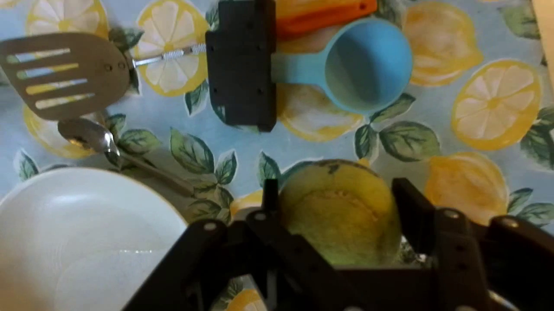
Question: I'd like the distance from the camera to the black block at 242,65.
Answer: 23.2 centimeters

Question: I'd like the distance from the camera to the ball at 340,220.
Answer: 13.8 centimeters

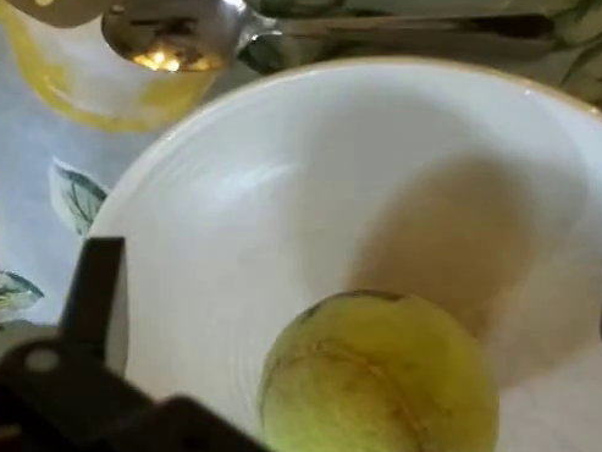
Question: I'd like the distance from the camera to the surface at 238,171.
Answer: 27.4 centimeters

Question: I'd like the distance from the camera to the plate at 211,202.
Answer: 28.1 centimeters

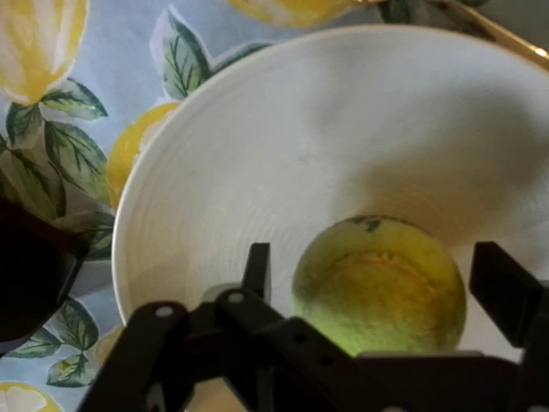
Question: I'd like the distance from the camera to the plate at 247,171.
Answer: 17.5 centimeters

Question: I'd like the distance from the camera to the light green ball at 378,285.
Answer: 13.1 centimeters

